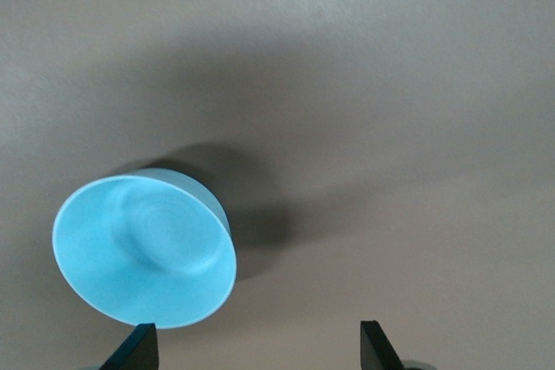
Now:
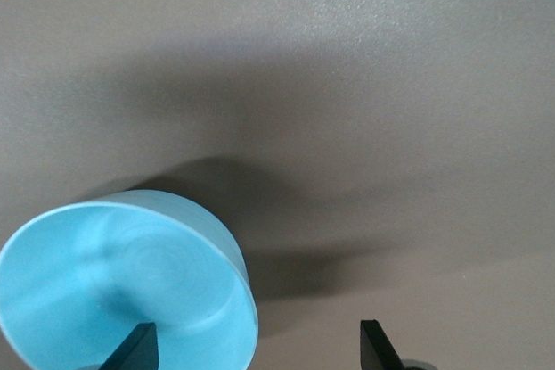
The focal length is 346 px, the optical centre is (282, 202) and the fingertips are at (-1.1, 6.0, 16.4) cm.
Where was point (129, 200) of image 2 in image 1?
[143, 174]
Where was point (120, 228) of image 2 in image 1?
[136, 196]
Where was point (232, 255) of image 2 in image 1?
[219, 216]
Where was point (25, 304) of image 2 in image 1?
[73, 256]
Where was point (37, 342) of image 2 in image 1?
[84, 283]
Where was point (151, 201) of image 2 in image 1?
[160, 176]
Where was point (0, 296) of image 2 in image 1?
[58, 249]
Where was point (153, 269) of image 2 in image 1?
[161, 228]
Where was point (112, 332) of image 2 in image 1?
[132, 275]
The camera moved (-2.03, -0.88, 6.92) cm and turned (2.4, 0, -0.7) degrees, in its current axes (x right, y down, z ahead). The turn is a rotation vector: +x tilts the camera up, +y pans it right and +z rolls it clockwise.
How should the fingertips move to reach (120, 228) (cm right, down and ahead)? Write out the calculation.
Same point in image 1: (136, 196)
Lens distortion: small
Without the rotation = (136, 196) rotated by (-2.4, 0, 0.7) degrees = (136, 209)
Shift in y = 209 - 228 = -19 px
Pixels from centre = 209 - 202 = 7 px
Depth = (focal length · move down - pixels from centre · move ahead) / shift = (346 · (-0.88) - 7 · 6.92) / (-19) = (-304.48 - 48.44) / (-19) = -352.92 / (-19) = 18.6 cm
Right of the camera = (x - centre x) · depth / focal length = (120 - 282) · 18.6 / 346 = -8.7 cm
Down from the camera = (y - centre y) · depth / focal length = (228 - 202) · 18.6 / 346 = 1.4 cm
Offset = (right, down, depth) - fingertips = (-8.7, 1.4, 18.6) - (-1.1, 6.0, 16.4) = (-7.6, -4.6, 2.2) cm
Is that point where the fingertips would close? no
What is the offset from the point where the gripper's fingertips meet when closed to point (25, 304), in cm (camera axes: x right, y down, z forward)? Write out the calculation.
Same point in image 1: (73, 256)
Lens distortion: small
Without the rotation = (73, 256) rotated by (-2.4, 0, 0.7) degrees = (71, 268)
Shift in x = 71 - 25 = 46 px
Pixels from centre = 71 - 282 = -211 px
Depth = (focal length · move right - pixels from centre · move ahead) / shift = (346 · (-2.03) - (-211) · 6.92) / 46 = (-702.38 - (-1460.12)) / 46 = 757.74 / 46 = 16.5 cm
Right of the camera = (x - centre x) · depth / focal length = (25 - 282) · 16.5 / 346 = -12.3 cm
Down from the camera = (y - centre y) · depth / focal length = (304 - 202) · 16.5 / 346 = 4.9 cm
Offset = (right, down, depth) - fingertips = (-12.3, 4.9, 16.5) - (-1.1, 6.0, 16.4) = (-11.2, -1.1, 0.1) cm
Is that point where the fingertips would close? no
